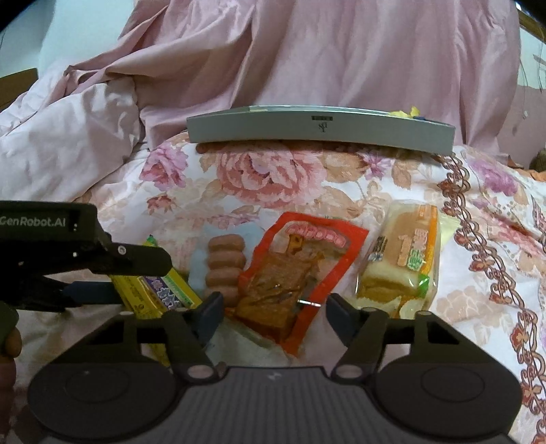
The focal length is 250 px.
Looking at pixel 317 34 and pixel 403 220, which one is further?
pixel 317 34

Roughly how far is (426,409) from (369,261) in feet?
0.437

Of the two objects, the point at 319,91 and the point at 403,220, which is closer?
the point at 403,220

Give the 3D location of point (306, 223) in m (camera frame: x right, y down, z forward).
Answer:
(0.028, -0.011, 0.219)

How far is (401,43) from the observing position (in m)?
0.396

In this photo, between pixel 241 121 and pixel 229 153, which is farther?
pixel 229 153

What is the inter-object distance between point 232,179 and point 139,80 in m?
0.314

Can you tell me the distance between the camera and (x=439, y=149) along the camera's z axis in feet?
0.795

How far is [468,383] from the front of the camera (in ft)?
0.132

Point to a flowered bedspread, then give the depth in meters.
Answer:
[280,178], 0.317 meters

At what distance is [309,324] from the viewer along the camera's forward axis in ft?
0.507

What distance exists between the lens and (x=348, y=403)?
0.044 metres

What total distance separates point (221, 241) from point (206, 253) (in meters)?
0.017

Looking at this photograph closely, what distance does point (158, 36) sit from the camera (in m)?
0.412

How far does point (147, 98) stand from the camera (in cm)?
41.0

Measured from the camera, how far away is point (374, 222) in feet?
0.859

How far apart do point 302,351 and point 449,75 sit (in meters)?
0.739

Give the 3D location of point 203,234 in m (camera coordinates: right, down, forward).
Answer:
(-0.065, -0.003, 0.225)

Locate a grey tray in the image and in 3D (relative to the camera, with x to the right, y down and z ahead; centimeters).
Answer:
[321,132], at (5.4, -12.2, 27.3)
